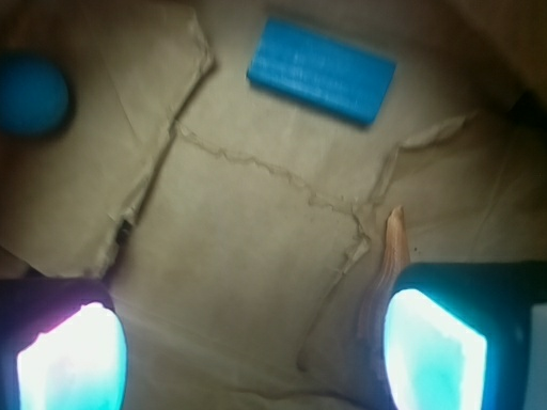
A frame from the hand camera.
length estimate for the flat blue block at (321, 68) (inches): 2.5
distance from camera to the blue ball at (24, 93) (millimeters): 169
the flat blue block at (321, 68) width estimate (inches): 1.3
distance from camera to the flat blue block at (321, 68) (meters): 0.161
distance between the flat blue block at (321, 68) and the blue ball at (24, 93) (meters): 0.144
